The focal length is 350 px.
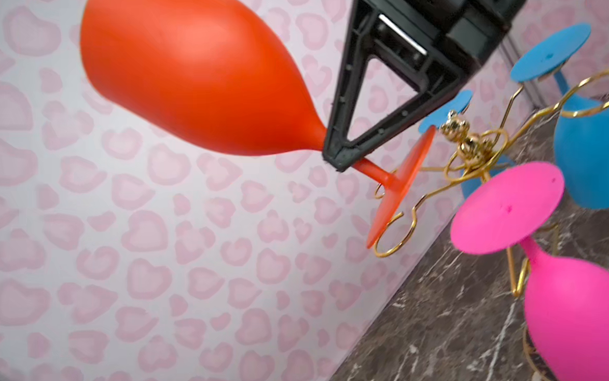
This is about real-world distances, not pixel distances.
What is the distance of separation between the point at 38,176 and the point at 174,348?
345mm

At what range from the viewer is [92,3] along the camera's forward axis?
7.17 inches

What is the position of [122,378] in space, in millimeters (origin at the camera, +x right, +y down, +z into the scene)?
(-312, 314, 657)

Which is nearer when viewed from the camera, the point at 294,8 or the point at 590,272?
the point at 590,272

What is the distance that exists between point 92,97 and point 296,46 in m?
0.373

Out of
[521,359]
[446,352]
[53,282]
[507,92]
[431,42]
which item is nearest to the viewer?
[431,42]

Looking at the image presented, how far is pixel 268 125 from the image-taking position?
192 millimetres

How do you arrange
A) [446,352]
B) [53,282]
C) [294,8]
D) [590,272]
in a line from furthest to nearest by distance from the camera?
[294,8]
[53,282]
[446,352]
[590,272]

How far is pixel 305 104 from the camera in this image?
198mm

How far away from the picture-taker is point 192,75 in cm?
18.2

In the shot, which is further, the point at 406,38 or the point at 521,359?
the point at 521,359

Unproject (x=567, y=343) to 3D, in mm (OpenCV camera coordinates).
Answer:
(179, 98, 203)

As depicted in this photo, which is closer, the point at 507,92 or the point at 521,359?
the point at 521,359

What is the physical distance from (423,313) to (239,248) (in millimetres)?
382

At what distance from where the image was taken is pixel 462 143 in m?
0.306

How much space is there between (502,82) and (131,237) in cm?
93.5

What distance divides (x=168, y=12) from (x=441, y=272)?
2.150ft

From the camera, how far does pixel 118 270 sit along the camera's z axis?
0.664 metres

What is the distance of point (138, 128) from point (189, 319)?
1.098 ft

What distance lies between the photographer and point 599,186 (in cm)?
32.6

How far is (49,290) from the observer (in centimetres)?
63.8

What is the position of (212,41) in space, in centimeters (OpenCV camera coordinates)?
(-4.1, -6.5, 18.1)

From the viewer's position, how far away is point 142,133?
2.245 ft
